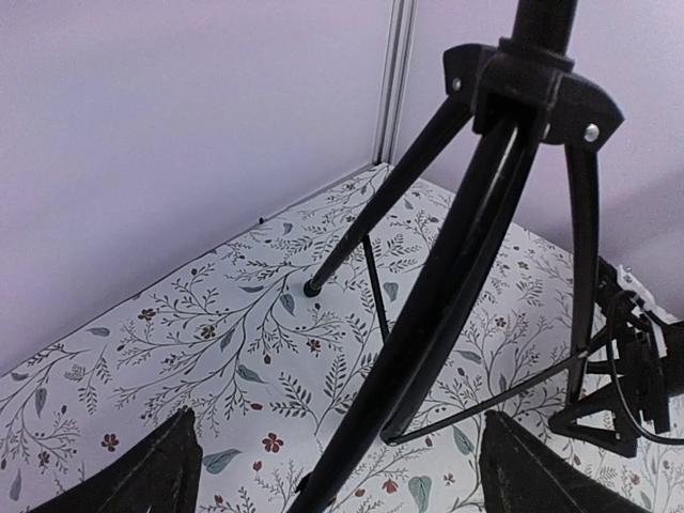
> What depth would a depth sensor at the camera report for the surface at <433, 47>?
The camera is 0.541 m from the surface at <433, 47>.
> What depth would a depth sensor at the camera report for the surface at <395, 375>?
The camera is 0.094 m from the surface at <395, 375>.
> What depth would a depth sensor at the camera report for the surface at <81, 160>?
The camera is 0.270 m from the surface at <81, 160>.
> What depth would a depth sensor at the camera report for the surface at <560, 242>?
The camera is 0.554 m from the surface at <560, 242>.
